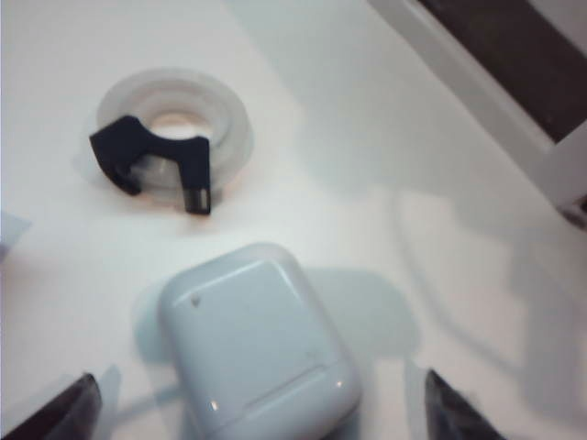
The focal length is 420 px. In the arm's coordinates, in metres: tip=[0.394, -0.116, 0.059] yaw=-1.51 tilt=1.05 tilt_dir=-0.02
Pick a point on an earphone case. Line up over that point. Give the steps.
Earphone case: at (257, 348)
Spot straight below the gripper: (258, 391)
Offset right in the picture ≈ -0.001 m
Offset up in the picture ≈ 0.010 m
Picture right, in the arm's axes = (cos(yaw), sin(yaw)) = (cos(-1.51), sin(-1.51)) = (0.061, -0.998)
Picture up, in the arm's axes = (-sin(yaw), cos(yaw)) = (0.998, 0.061)
Move = offset right · picture right + offset up · picture up = -0.001 · (0.061, -0.998) + 0.010 · (0.998, 0.061) = (0.010, 0.002) m
Goal = tip + move = (0.394, -0.116) + (0.010, 0.002) = (0.404, -0.114) m
Length of the move = √(0.010² + 0.002²) = 0.010 m
Lined up before the move (within 0.02 m)? 0.010 < 0.02, so yes
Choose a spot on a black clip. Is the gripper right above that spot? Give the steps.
Black clip: at (172, 150)
Spot straight below the gripper: (258, 391)
Offset right in the picture ≈ -0.032 m
Offset up in the picture ≈ 0.070 m
Picture right, in the arm's axes = (cos(yaw), sin(yaw)) = (cos(-1.51), sin(-1.51)) = (0.061, -0.998)
Picture up, in the arm's axes = (-sin(yaw), cos(yaw)) = (0.998, 0.061)
Move = offset right · picture right + offset up · picture up = -0.032 · (0.061, -0.998) + 0.070 · (0.998, 0.061) = (0.068, 0.036) m
Goal = tip + move = (0.394, -0.116) + (0.068, 0.036) = (0.462, -0.080) m
Length of the move = √(0.068² + 0.036²) = 0.077 m
Lined up (within 0.02 m)? 0.077 ≥ 0.02, so no
